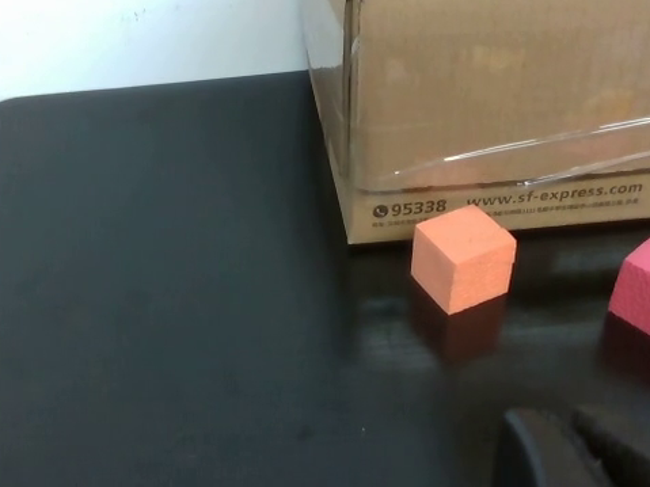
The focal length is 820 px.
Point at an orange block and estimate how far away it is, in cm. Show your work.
Pixel: (464, 252)
Edges: (414, 277), (515, 239)
Size in pixels = sqrt((515 - 414)^2 + (277 - 239)^2) = 108 px
Real size ≈ 5.5 cm
Depth = focal length * real size / size in pixels = 820 * 5.5 / 108 = 41.8 cm
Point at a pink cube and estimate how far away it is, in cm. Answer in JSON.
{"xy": [642, 300], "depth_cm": 39.1}
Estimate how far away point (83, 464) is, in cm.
36.3
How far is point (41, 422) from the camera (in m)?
0.38
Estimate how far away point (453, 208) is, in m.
0.44
